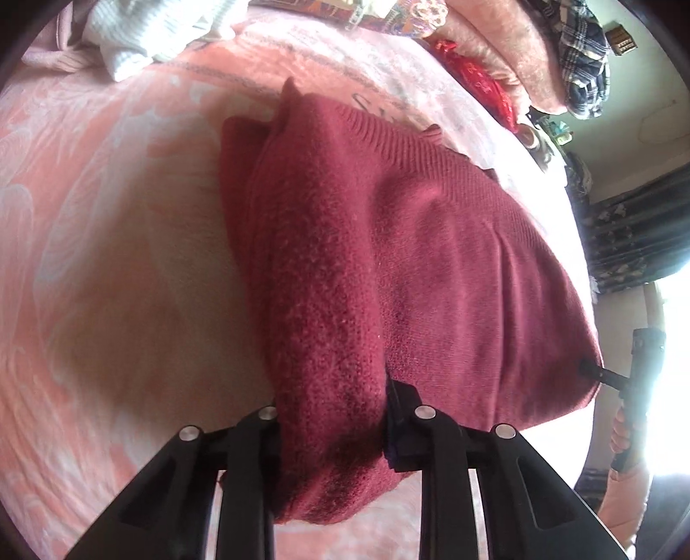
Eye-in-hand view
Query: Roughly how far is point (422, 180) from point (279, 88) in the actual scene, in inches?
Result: 6.2
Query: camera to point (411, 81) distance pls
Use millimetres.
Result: 323
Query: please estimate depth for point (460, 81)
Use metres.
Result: 0.446
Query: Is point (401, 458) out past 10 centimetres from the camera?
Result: no
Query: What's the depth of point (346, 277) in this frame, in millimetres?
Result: 92
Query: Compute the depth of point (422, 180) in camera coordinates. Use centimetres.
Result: 21.5
